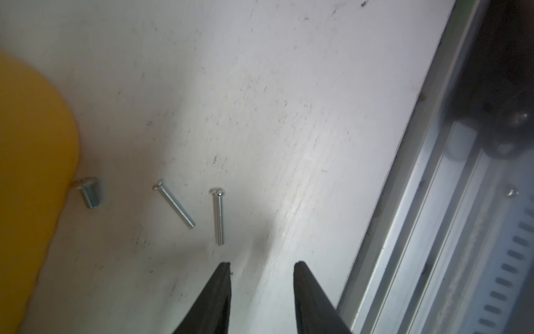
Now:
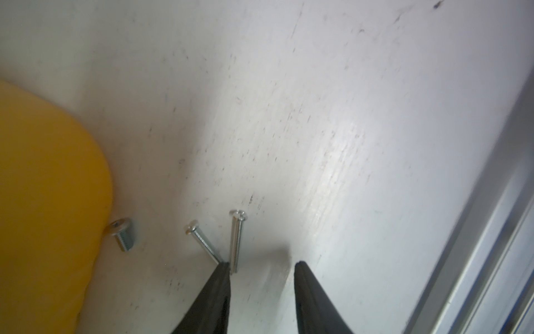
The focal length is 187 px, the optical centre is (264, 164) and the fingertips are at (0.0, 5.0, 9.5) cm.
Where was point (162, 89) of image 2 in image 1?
[131, 56]
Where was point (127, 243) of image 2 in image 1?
[93, 200]
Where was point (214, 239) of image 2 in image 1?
[181, 197]
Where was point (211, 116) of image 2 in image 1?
[178, 82]
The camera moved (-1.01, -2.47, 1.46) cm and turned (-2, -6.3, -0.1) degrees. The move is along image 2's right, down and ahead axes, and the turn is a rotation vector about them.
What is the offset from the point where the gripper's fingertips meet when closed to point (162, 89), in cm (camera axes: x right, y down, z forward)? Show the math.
In image 1: (131, 56)
Lens distortion: small, but non-square pixels can throw off triangulation
Depth by eye ~ 9.5 cm
Right of the camera ~ -5.2 cm
Down from the camera ~ -3.6 cm
Offset = (right, down, depth) - fingertips = (-5.2, -3.6, 9.5) - (0.0, 5.0, 9.5) = (-5.2, -8.6, 0.0) cm
If I closed now, would that point be between the fingertips? no
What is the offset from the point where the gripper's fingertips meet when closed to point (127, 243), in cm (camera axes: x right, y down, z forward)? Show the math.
In image 1: (93, 200)
Lens distortion: small
Without the rotation = (93, 200) rotated by (2, 6.3, 0.1) degrees = (128, 190)
Shift in y = 190 - 243 = -53 px
Pixels from centre = 190 - 164 = 26 px
Depth = (focal length * move down - pixels from centre * move ahead) / shift = (187 * (-2.47) - 26 * 1.46) / (-53) = (-461.89 - 37.96) / (-53) = -499.85 / (-53) = 9.4 cm
Right of the camera ~ -6.9 cm
Down from the camera ~ 3.7 cm
Offset = (right, down, depth) - fingertips = (-6.9, 3.7, 9.4) - (0.0, 5.0, 9.5) = (-6.9, -1.3, -0.1) cm
If I closed now, would that point be between the fingertips? no
